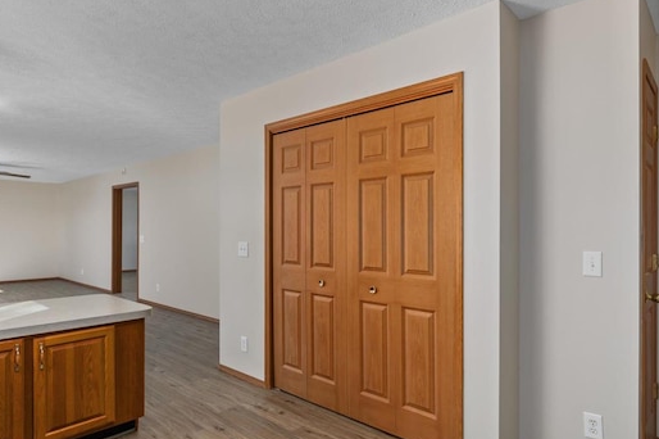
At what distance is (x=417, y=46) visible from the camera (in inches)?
102

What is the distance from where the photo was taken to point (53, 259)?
10.2 metres

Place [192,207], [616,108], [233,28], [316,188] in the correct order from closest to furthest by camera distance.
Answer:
[616,108] < [233,28] < [316,188] < [192,207]

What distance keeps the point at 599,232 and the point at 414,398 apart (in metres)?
1.35

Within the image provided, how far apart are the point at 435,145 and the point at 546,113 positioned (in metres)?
0.60

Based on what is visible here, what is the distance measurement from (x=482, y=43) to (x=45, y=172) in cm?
876

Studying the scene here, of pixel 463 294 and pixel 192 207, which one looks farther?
pixel 192 207

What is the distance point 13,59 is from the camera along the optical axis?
9.62 feet

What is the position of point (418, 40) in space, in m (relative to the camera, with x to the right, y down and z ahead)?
(0.52, -1.05, 2.59)

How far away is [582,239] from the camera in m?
2.24

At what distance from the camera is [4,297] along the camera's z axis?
24.6ft

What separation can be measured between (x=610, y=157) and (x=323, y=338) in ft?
6.65

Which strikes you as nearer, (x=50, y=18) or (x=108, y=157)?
(x=50, y=18)

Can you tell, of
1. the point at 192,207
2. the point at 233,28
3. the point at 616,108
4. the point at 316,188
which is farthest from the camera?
the point at 192,207

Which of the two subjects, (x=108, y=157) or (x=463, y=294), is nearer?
(x=463, y=294)

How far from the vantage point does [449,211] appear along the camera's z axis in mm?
2402

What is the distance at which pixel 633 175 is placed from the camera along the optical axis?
210 centimetres

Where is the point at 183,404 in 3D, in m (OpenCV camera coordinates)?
(-1.07, 1.36, 3.06)

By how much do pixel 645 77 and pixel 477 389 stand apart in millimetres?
1789

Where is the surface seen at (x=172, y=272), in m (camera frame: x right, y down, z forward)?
(-2.45, 0.83, 6.59)

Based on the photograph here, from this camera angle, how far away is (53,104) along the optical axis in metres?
3.96

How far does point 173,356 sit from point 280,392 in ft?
4.97

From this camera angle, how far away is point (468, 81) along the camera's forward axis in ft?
7.76
